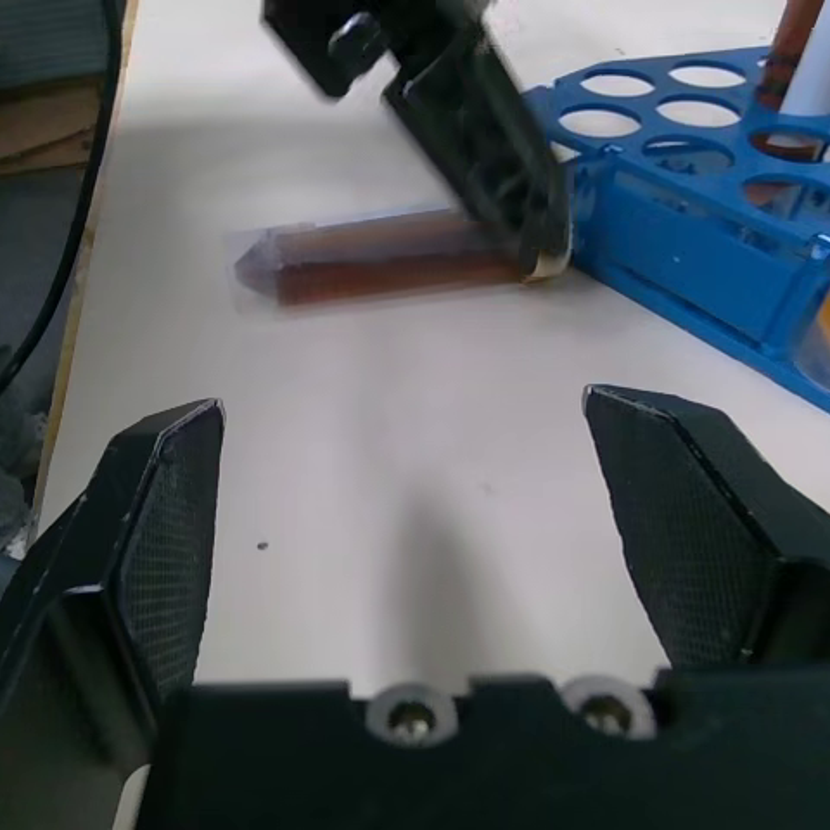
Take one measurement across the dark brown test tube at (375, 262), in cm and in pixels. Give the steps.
True size ~ 2.5 cm
Opposite edges: (371, 220), (379, 299)
Size in pixels = sqrt((379 - 371)**2 + (299 - 220)**2) = 79 px
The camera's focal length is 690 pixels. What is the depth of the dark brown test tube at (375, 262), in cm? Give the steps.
Depth = focal length * true size / size in pixels = 690 * 2.5 / 79 = 21.8 cm
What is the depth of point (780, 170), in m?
0.20
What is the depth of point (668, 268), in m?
0.21
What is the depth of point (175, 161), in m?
0.30
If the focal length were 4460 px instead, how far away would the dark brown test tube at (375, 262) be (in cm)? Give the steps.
Depth = focal length * true size / size in pixels = 4460 * 2.5 / 79 = 141.1 cm
